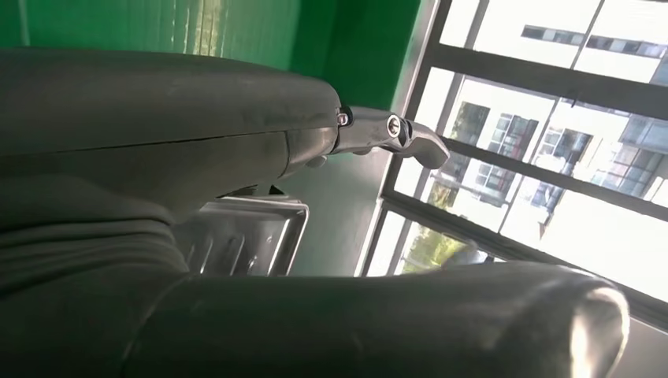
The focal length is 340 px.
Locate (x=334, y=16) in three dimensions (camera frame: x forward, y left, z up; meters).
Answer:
(0.432, 0.003, 0.225)

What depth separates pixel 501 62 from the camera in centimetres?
197.2

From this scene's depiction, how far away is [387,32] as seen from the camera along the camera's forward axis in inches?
16.22

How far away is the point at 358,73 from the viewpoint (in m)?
0.433

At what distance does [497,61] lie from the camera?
1981mm

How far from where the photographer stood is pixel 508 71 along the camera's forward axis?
1.964 meters

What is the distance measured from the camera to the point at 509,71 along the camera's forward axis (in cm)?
196.1

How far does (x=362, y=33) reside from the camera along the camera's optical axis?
424 mm

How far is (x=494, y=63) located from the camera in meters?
1.987

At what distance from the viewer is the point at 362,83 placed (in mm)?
432
